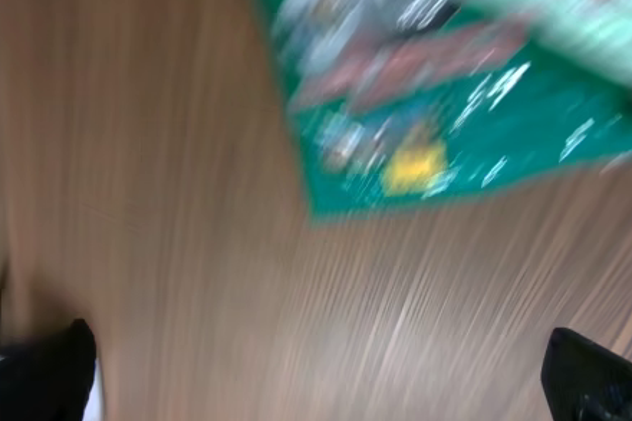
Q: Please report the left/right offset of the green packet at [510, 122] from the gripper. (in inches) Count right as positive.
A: 3.0
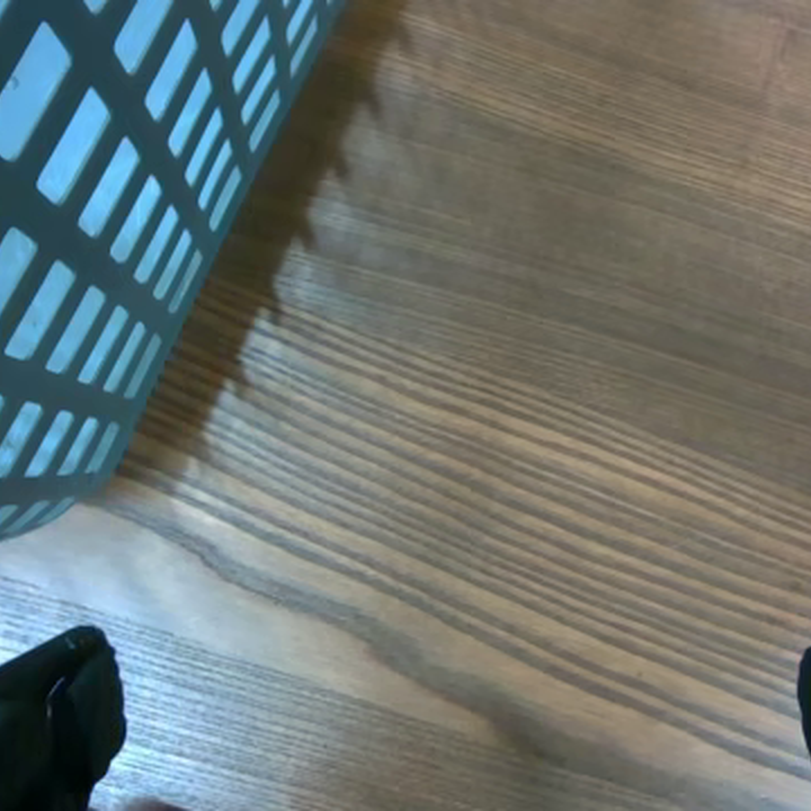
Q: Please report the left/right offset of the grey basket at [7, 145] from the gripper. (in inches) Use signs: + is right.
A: -3.7
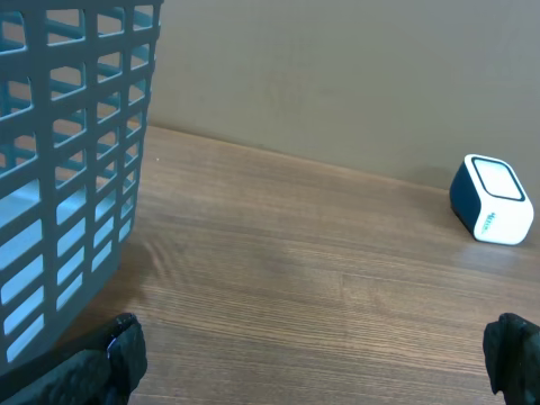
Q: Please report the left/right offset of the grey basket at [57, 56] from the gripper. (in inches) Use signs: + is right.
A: -4.2
